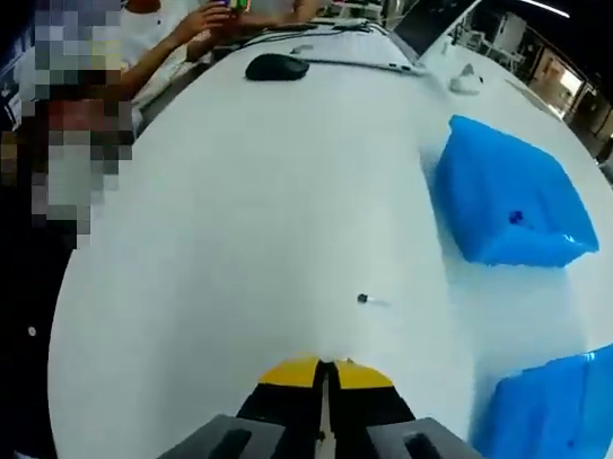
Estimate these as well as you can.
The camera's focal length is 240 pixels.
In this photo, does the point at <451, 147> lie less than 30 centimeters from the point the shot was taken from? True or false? true
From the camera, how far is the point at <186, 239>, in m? 0.16 meters
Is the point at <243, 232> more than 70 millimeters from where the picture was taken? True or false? true
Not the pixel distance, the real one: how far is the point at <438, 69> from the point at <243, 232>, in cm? 55 centimeters
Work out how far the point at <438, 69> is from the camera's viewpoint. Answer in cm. 39 centimeters
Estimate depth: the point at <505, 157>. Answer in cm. 17 centimeters
